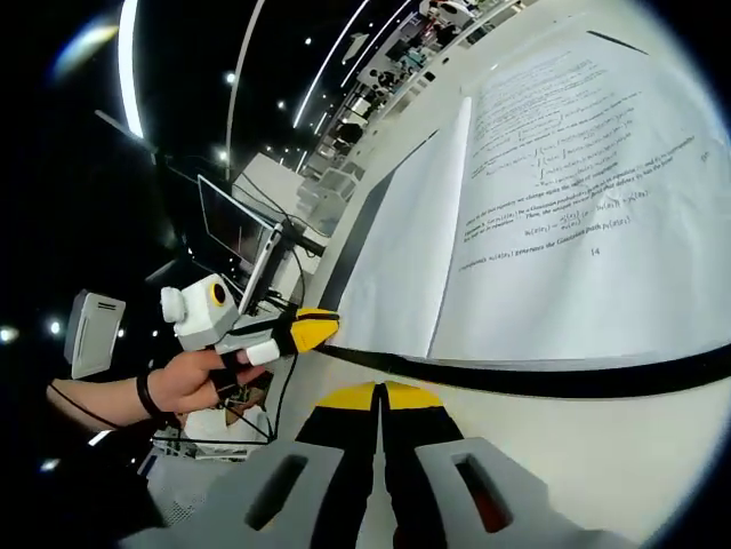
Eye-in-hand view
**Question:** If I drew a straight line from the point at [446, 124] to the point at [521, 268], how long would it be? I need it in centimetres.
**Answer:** 27.7 centimetres.

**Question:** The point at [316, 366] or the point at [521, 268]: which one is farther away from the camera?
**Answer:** The point at [316, 366].

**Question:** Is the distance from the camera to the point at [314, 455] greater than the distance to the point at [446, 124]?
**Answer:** No.

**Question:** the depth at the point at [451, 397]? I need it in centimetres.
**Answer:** 9.4 centimetres.

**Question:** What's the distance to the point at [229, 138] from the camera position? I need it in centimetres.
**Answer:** 287.4 centimetres.

